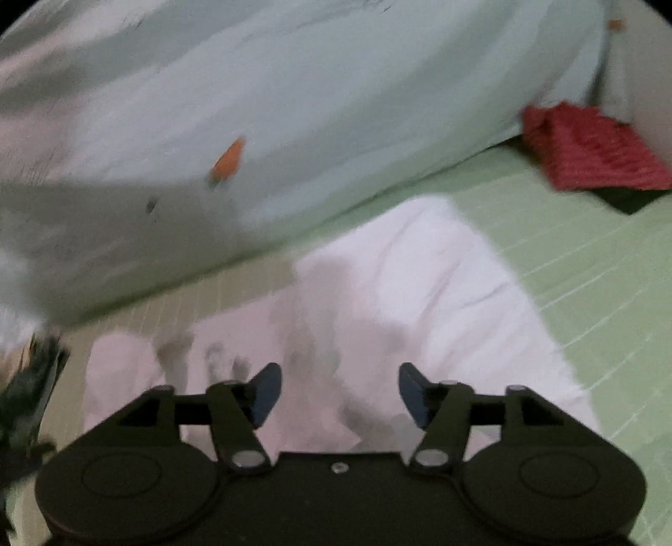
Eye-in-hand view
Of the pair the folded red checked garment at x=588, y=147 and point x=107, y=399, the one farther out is the folded red checked garment at x=588, y=147.
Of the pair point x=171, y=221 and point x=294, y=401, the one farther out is point x=171, y=221.
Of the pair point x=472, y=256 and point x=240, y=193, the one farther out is point x=240, y=193.
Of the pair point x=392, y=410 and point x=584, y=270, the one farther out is point x=584, y=270.
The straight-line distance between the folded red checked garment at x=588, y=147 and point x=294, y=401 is 50.8 centimeters.
